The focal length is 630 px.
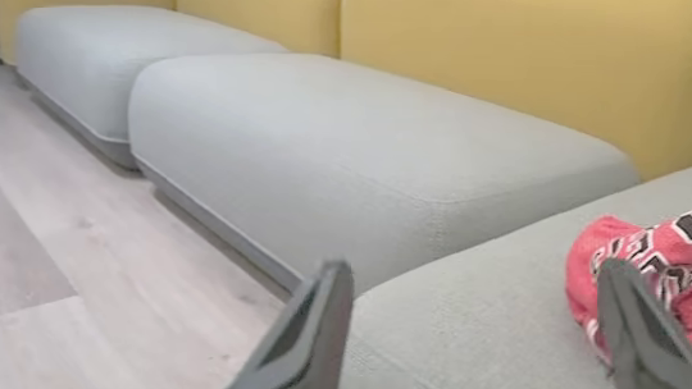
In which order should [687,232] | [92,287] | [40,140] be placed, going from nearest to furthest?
[687,232] < [92,287] < [40,140]

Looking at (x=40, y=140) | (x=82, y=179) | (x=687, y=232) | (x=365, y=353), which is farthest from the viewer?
(x=40, y=140)

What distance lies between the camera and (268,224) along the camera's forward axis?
1.196 metres

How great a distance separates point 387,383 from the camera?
518 mm

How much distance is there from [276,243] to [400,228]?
356 millimetres

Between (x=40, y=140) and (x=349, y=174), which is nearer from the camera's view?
(x=349, y=174)

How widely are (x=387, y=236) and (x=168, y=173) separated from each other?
799mm

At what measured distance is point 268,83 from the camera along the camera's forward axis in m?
1.412

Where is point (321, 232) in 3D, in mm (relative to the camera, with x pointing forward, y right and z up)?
(1053, -39, -61)

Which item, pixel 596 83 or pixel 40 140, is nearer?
pixel 596 83

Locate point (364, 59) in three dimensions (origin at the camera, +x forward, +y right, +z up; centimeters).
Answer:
(188.5, 5.6, 40.0)

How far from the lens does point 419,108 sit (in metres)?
1.244

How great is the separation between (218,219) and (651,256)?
1.080 meters

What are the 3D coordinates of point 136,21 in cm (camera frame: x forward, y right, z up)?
(218.6, -65.3, 55.5)

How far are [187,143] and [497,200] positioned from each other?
0.796m

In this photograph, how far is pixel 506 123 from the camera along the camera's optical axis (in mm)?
1174

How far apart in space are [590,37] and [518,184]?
48.9 cm

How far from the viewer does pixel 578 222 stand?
730 millimetres

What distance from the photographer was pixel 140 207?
1681mm

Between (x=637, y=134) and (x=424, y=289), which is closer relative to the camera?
(x=424, y=289)

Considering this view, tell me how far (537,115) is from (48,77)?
1.648m

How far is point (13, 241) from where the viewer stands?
1510mm

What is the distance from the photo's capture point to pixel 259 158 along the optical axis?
3.938 feet
